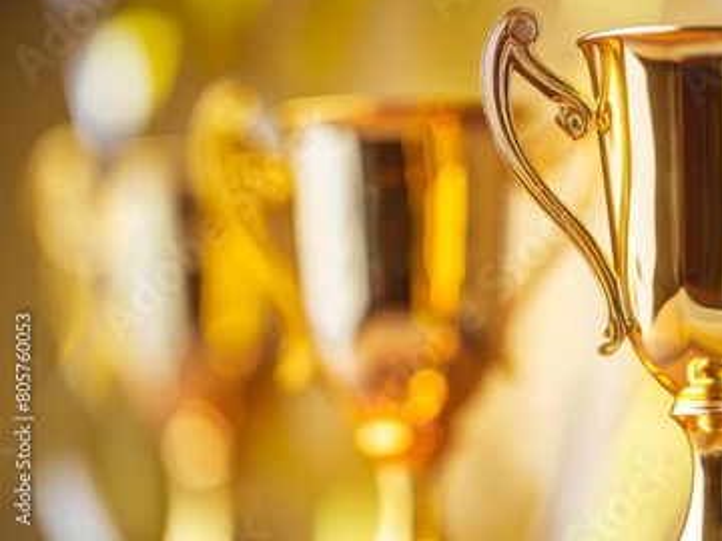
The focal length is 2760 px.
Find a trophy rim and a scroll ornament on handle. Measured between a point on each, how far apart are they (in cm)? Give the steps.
Trophy rim: pixel (720, 35), depth: about 95.3 cm
Scroll ornament on handle: pixel (570, 121), depth: about 97.6 cm
Difference across the image: about 5.9 cm
Depth difference = 97.6 - 95.3 = 2.3 cm
Distance = sqrt(difference across the image^2 + depth difference^2) = sqrt(5.9^2 + 2.3^2) = 6.3 cm
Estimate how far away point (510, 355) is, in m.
1.106
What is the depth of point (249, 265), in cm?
112.0
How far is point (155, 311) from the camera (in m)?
1.124
